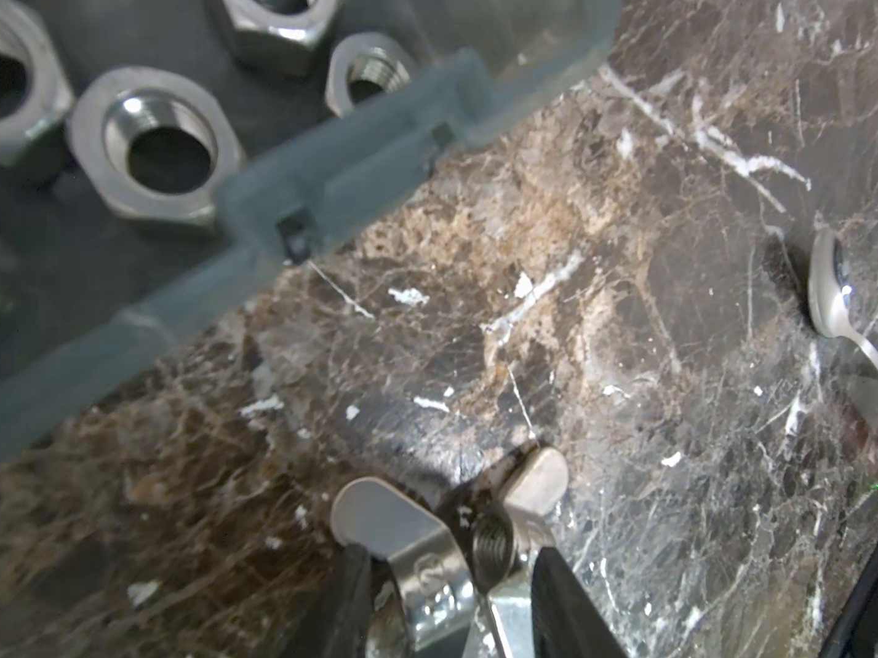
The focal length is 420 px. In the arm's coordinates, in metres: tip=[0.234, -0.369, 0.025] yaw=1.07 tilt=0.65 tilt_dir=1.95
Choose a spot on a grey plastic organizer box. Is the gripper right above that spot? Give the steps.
Grey plastic organizer box: pixel (107, 291)
Going straight down, the gripper lands at: (446, 578)
Gap right in the image ≈ -0.064 m
Gap up in the image ≈ 0.059 m
Image right, in the arm's axes = (cos(yaw), sin(yaw)) = (cos(1.07), sin(1.07)) = (0.480, 0.877)
Image up, in the arm's axes = (-sin(yaw), cos(yaw)) = (-0.877, 0.480)
Move = gap right × image right + gap up × image up = -0.064 × (0.480, 0.877) + 0.059 × (-0.877, 0.480) = (-0.082, -0.028) m
New position = tip + move = (0.234, -0.369) + (-0.082, -0.028) = (0.152, -0.397) m
Distance to move = √((-0.082)² + (-0.028)²) = 0.087 m
Lined up (within 0.02 m)? 0.087 ≥ 0.02, so no
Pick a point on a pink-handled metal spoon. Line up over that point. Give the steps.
Pink-handled metal spoon: pixel (829, 286)
Going straight down, the gripper lands at: (446, 578)
Gap right in the image ≈ 0.179 m
Gap up in the image ≈ 0.072 m
Image right, in the arm's axes = (cos(yaw), sin(yaw)) = (cos(1.07), sin(1.07)) = (0.480, 0.877)
Image up, in the arm's axes = (-sin(yaw), cos(yaw)) = (-0.877, 0.480)
Move = gap right × image right + gap up × image up = 0.179 × (0.480, 0.877) + 0.072 × (-0.877, 0.480) = (0.023, 0.192) m
New position = tip + move = (0.234, -0.369) + (0.023, 0.192) = (0.257, -0.177) m
Distance to move = √(0.023² + 0.192²) = 0.193 m
Lined up before moving (within 0.02 m)? 0.193 ≥ 0.02, so no
